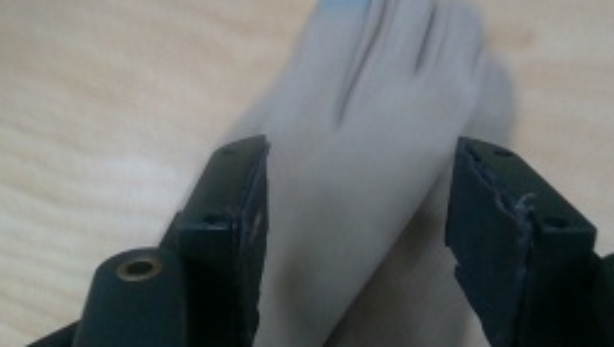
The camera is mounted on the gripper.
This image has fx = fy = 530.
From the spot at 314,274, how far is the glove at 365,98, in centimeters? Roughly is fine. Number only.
6
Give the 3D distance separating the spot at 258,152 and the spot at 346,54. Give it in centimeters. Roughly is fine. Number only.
8
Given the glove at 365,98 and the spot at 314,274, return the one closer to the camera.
spot at 314,274
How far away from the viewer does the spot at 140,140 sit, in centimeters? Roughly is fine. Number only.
17
